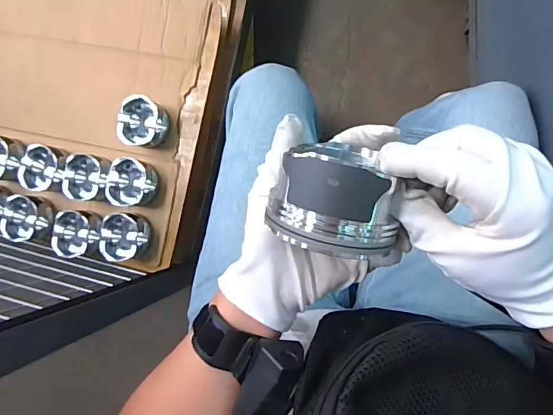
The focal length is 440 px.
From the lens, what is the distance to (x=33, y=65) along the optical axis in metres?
0.881

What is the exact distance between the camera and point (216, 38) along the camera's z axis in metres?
0.804

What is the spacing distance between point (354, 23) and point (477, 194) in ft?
2.968

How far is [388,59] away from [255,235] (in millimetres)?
836

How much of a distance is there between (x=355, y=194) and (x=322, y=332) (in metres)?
0.142

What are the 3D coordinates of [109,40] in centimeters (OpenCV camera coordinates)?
(-32.0, -31.9, 84.7)

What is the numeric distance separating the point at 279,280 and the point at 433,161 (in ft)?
0.443

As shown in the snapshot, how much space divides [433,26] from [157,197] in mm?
706

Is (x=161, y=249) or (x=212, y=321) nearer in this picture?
(x=212, y=321)

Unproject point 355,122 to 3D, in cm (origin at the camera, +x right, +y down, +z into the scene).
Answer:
(18.5, -19.9, 103.2)

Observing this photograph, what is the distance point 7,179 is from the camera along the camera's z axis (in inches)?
32.85

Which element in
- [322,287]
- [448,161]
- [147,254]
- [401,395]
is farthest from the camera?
[147,254]

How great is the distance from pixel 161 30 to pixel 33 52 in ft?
0.893

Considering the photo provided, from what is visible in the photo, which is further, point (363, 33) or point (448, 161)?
point (363, 33)

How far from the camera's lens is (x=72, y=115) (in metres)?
0.909

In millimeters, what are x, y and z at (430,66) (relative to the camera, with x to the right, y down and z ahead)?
(344, -316, 989)

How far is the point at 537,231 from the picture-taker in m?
0.228

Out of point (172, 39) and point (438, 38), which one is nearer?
point (172, 39)

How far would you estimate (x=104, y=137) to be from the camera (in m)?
0.902

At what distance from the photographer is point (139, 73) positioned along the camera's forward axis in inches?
33.19

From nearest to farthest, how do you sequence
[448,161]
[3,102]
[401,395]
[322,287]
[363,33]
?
[448,161] → [401,395] → [322,287] → [3,102] → [363,33]

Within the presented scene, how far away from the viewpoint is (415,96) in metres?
1.002

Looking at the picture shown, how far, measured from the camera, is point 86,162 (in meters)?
0.815
